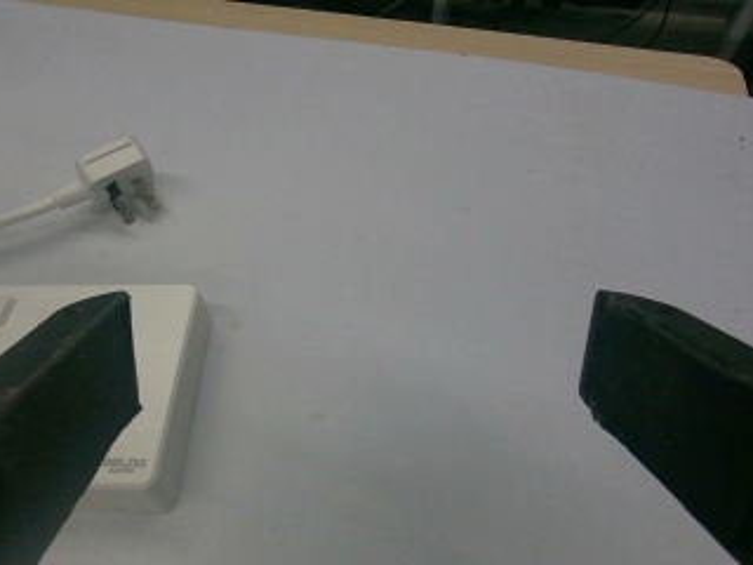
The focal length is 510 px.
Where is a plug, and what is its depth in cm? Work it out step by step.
Position in the image: (114, 168)
Edge pixels: (104, 148), (135, 211)
Size in the image = sqrt((135 - 104)^2 + (211 - 148)^2) = 70 px
True size ≈ 3.8 cm
Distance = focal length * true size / size in the image = 510 * 3.8 / 70 = 27.7 cm
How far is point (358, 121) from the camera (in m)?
0.33
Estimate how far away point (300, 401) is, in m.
0.21
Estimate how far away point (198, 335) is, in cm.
21.6
